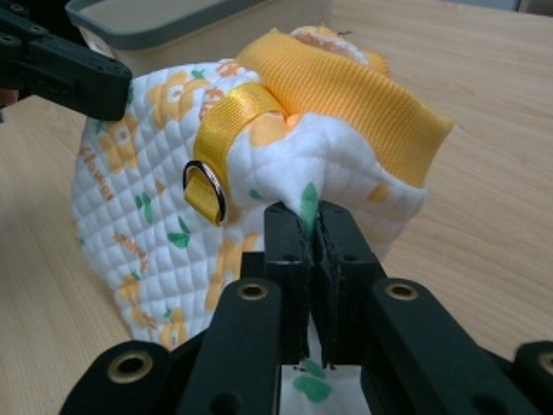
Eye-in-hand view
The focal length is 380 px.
Query: Of the two, the surface at [239, 147] and the surface at [543, 80], which one is farther back?
a. the surface at [239, 147] b. the surface at [543, 80]
Result: b.
Query: Which is nearer to the camera, would you say: the surface at [56, 109] or the surface at [185, 49]?
a. the surface at [185, 49] b. the surface at [56, 109]
Result: a.
Query: Pick the farther one: the surface at [73, 73] or the surface at [522, 246].
a. the surface at [73, 73] b. the surface at [522, 246]
Result: b.
Query: camera to the surface at [444, 203] distance pls
a. 1.14 m b. 0.12 m c. 0.53 m d. 0.25 m
Result: d.
Query: Calculate the distance from the surface at [239, 147] to the surface at [185, 49].
a. 0.77 m b. 0.27 m c. 0.46 m d. 0.16 m
Result: b.
